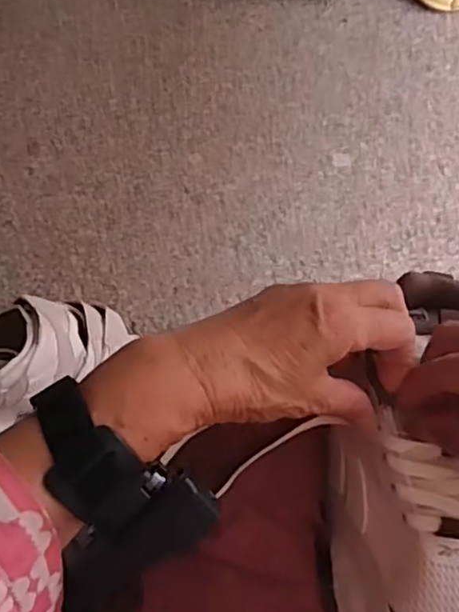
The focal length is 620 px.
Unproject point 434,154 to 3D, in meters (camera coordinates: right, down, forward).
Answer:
(0.352, -0.263, 1.077)

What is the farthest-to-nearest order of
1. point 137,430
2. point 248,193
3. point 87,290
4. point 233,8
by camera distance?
1. point 233,8
2. point 248,193
3. point 87,290
4. point 137,430

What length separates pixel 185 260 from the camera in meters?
0.958

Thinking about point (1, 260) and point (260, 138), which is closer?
point (1, 260)

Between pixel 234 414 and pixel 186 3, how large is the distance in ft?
3.849

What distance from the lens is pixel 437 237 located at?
3.259 ft

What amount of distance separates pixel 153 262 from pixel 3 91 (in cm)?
48.2

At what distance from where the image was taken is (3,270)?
93.9cm

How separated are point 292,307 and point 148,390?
0.274ft

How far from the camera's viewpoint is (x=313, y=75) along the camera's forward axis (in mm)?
1159

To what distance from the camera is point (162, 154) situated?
106.2 cm

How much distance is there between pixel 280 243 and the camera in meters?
0.980

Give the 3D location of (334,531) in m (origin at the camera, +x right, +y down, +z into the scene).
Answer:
(0.065, 0.139, 0.390)

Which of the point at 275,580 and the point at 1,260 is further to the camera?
the point at 1,260

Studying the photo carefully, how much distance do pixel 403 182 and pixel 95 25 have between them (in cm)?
69.0

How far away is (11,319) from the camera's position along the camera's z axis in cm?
76.7

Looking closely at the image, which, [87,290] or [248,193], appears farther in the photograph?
[248,193]

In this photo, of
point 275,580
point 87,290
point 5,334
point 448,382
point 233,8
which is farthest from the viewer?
point 233,8

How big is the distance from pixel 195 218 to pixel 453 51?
25.17 inches

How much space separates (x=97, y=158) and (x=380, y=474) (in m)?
0.837

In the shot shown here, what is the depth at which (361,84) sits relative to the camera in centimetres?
115.5

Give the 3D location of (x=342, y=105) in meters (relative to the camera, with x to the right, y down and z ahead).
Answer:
(0.205, -0.367, 1.127)

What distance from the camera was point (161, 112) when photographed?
1.109 m
